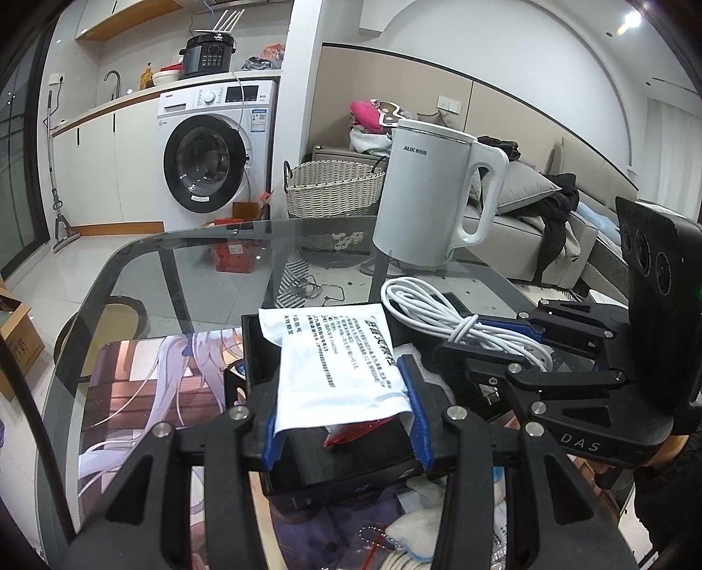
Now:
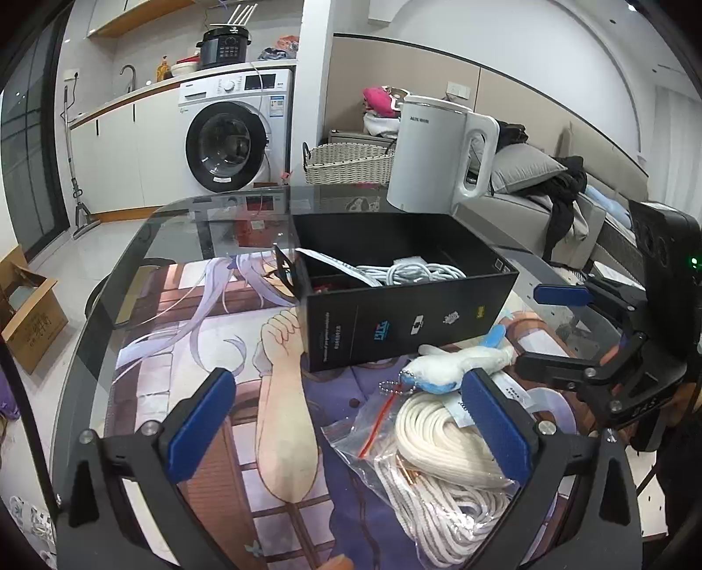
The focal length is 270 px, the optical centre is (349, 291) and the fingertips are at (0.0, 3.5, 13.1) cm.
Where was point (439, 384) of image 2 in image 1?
[426, 556]
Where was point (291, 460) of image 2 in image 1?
out of view
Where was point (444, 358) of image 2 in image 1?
[433, 527]
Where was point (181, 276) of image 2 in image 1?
[132, 362]
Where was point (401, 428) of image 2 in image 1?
out of view
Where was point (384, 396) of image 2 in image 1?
[364, 547]
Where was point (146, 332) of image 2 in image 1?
[101, 438]
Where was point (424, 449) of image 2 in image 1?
out of view
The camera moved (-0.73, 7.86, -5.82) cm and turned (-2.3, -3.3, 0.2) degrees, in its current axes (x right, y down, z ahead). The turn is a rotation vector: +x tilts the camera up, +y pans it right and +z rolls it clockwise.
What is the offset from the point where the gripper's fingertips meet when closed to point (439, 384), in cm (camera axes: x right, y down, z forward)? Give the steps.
In image 1: (426, 556)
Lens distortion: too large to triangulate
Estimated depth ≈ 14.4 cm
Right of the camera ≈ 5.2 cm
Down from the camera ≈ 5.4 cm
Offset = (right, down, depth) - fingertips = (5.2, 5.4, 14.4) - (0.0, 3.5, 13.1) = (5.2, 1.9, 1.3) cm
If I closed now, would that point be between the fingertips? no
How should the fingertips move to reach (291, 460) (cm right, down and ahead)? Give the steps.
In image 1: out of view, so can't triangulate
Estimated depth ≈ 13.9 cm
Right of the camera ≈ -3.5 cm
Down from the camera ≈ 10.3 cm
Offset = (right, down, depth) - fingertips = (-3.5, 10.3, 13.9) - (0.0, 3.5, 13.1) = (-3.5, 6.8, 0.8) cm
If I closed now, would that point be between the fingertips? no
